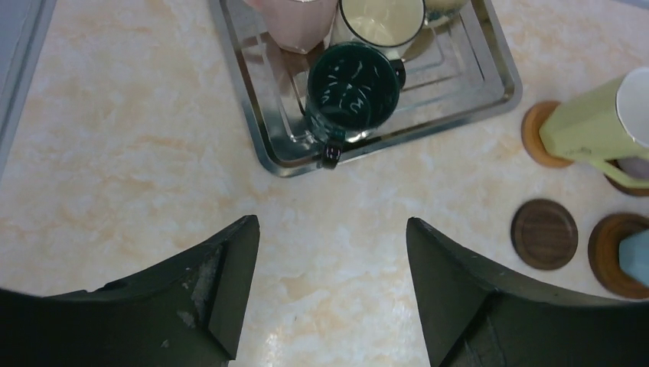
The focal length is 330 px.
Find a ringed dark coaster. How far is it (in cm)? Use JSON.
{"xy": [544, 225], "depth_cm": 41.1}
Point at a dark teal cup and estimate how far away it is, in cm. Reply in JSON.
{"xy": [357, 79], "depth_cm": 34.7}
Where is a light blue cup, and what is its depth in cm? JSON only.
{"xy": [634, 246], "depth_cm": 39.3}
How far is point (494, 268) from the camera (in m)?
0.09
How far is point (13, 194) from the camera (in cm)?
34.0
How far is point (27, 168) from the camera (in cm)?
34.5
